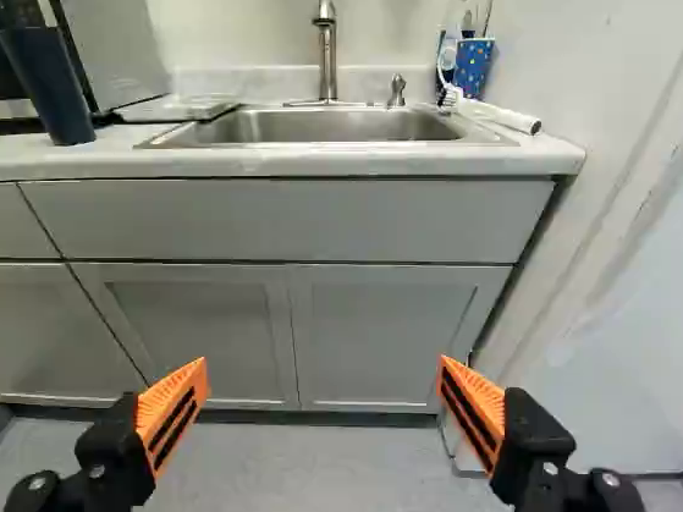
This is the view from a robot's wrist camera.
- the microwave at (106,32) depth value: 59.6cm
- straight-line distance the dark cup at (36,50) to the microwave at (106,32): 26.9cm
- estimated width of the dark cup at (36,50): 7.9cm
